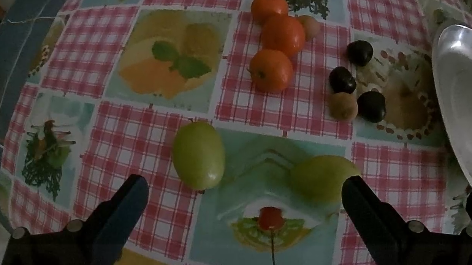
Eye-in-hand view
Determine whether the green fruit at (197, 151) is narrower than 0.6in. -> No
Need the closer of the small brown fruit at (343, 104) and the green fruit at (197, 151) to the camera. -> green fruit
